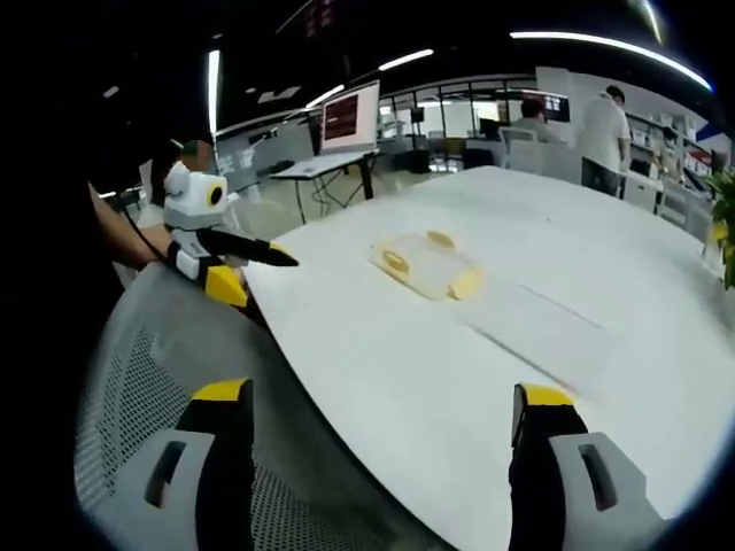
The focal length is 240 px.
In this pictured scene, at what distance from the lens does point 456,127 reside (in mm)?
4435

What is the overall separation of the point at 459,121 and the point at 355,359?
5.730 metres

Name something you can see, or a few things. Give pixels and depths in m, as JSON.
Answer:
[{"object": "container", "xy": [427, 264], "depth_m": 0.376}]

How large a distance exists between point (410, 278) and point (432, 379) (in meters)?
0.167

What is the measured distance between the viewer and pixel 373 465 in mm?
153

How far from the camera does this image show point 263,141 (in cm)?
443.5

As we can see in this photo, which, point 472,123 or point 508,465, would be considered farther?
point 472,123

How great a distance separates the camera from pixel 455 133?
14.775 ft

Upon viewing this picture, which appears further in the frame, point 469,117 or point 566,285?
point 469,117

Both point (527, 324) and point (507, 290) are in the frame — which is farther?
point (507, 290)

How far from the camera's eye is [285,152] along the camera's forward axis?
4.641 m

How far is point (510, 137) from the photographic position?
193.1cm

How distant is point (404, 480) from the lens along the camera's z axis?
0.139 meters

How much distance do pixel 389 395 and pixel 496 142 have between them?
490.3 centimetres

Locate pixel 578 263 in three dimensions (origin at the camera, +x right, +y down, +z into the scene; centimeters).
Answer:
(34.8, -2.7, 31.5)

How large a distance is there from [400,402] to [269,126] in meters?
6.055

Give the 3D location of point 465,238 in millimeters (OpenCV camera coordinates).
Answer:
(169, -77, 439)

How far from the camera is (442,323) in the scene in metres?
0.274
